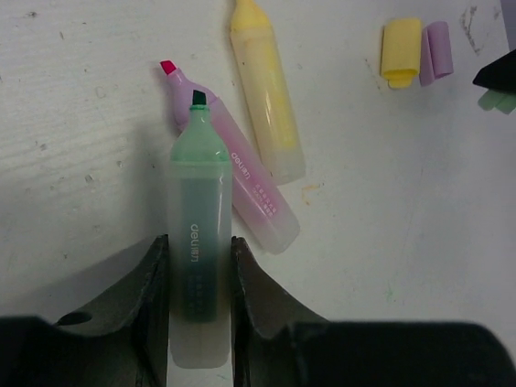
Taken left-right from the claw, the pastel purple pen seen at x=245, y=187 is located 16 mm to the right.
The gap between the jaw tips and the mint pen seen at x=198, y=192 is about 31 mm.
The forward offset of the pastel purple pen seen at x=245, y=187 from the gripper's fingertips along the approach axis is 27 mm.
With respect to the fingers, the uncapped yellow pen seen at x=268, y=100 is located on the right.
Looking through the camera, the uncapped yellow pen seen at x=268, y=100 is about 173 mm away.
